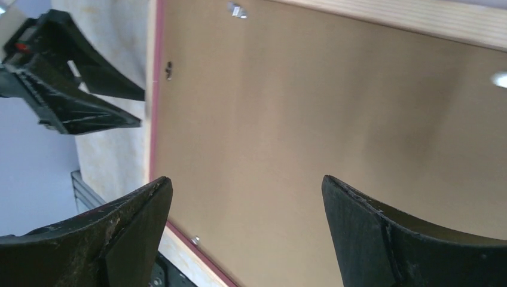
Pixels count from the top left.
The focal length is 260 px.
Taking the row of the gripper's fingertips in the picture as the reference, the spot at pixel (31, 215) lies below it.
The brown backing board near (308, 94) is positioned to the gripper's right.
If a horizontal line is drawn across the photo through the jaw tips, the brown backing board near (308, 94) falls above it.
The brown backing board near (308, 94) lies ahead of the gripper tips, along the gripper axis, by 0.082 meters.
